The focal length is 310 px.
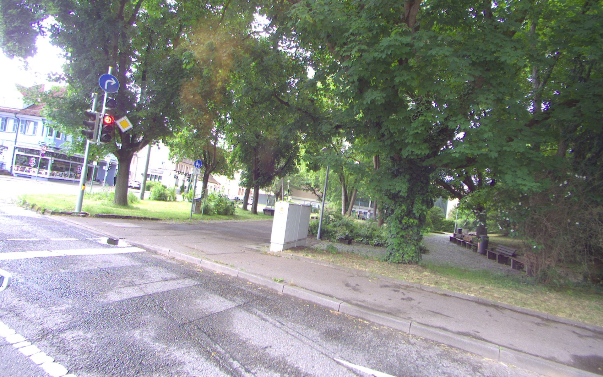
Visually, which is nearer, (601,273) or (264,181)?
(601,273)

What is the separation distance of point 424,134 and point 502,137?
171 centimetres

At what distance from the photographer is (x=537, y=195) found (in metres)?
6.78

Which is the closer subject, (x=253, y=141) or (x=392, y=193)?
(x=392, y=193)

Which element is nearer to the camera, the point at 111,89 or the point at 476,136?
the point at 476,136

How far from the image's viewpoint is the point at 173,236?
9.23m

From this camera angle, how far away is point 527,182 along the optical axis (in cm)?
580

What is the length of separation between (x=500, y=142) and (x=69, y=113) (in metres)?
17.2

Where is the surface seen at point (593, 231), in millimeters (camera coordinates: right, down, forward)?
(6932, 785, 7398)

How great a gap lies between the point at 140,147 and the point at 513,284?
15807 millimetres

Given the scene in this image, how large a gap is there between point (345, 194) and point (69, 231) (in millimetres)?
36512

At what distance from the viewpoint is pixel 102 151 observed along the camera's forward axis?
16.0 meters

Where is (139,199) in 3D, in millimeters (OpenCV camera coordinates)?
(-11922, 192, 22571)

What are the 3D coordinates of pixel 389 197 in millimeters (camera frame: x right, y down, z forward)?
(2435, 2, 8686)

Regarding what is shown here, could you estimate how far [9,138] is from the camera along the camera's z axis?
121 ft

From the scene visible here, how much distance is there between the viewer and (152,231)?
969cm

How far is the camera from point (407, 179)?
25.9ft

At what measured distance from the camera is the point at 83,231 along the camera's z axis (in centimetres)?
818

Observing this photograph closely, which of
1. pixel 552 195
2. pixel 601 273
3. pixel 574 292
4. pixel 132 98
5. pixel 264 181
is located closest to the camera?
pixel 552 195

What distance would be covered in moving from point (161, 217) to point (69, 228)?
5.61 m

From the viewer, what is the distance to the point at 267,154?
24179 millimetres

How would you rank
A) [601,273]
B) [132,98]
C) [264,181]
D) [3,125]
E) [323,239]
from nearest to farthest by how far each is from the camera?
[601,273], [323,239], [132,98], [264,181], [3,125]

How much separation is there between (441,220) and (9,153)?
5523 centimetres
